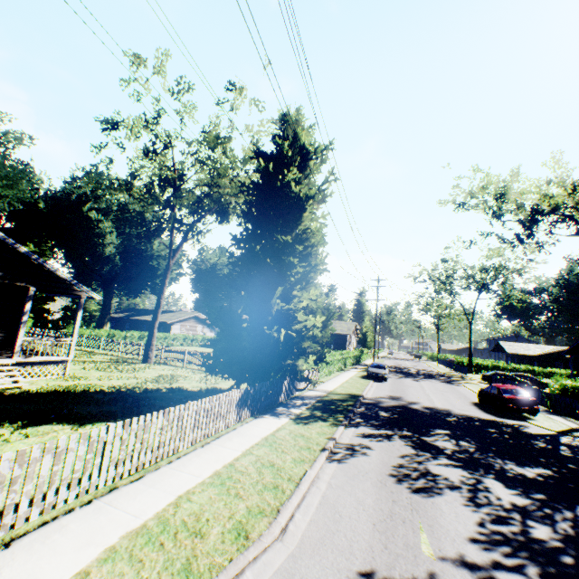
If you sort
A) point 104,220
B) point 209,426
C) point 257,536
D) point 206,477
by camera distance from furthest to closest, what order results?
point 104,220, point 209,426, point 206,477, point 257,536

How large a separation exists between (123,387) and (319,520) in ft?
41.3

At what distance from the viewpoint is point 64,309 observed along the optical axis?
196 feet

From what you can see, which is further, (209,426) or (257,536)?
(209,426)

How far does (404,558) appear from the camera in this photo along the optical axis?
15.8 feet

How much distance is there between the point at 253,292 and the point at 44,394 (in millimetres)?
9693

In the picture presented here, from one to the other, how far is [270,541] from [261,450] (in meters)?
3.61

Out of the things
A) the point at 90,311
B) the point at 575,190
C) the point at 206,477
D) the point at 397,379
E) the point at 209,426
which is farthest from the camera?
the point at 90,311

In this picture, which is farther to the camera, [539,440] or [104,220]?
[104,220]

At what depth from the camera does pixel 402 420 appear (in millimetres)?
13844

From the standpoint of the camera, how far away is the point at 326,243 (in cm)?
1630

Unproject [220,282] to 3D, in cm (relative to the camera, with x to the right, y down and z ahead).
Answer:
(-1530, -150, 6400)

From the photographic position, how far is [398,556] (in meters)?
4.84

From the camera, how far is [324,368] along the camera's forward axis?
24703 mm

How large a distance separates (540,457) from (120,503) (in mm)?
13443

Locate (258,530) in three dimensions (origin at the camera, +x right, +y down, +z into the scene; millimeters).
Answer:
(-536, 4138, 4969)

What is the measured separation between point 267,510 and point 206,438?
4.20 meters

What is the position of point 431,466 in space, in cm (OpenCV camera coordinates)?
(426, 532, 871)

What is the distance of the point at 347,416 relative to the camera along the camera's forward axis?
13078 mm

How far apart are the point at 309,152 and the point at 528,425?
1864 cm

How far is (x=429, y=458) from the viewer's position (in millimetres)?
9344

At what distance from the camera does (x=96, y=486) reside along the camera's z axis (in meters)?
5.72

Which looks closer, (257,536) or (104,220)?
(257,536)
